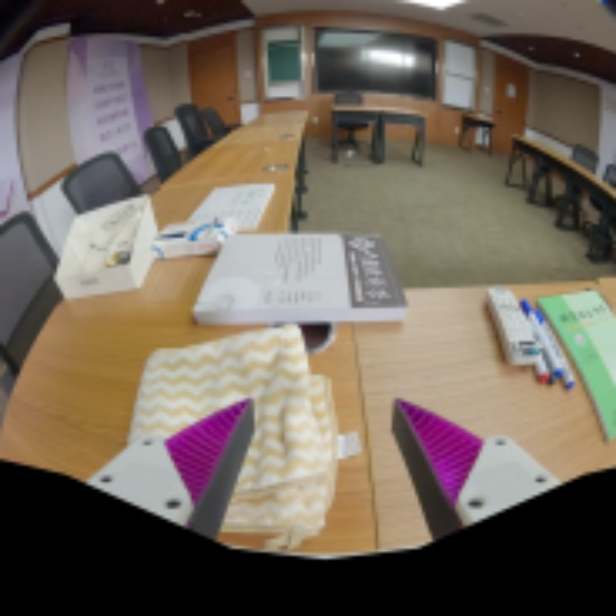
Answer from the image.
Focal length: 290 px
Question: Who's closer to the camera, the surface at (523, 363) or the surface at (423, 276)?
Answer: The surface at (523, 363)

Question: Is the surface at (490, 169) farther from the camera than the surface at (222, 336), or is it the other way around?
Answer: The surface at (490, 169)

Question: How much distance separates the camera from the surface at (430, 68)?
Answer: 356.2 centimeters

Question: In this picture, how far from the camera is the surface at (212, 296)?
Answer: 39.2 centimeters

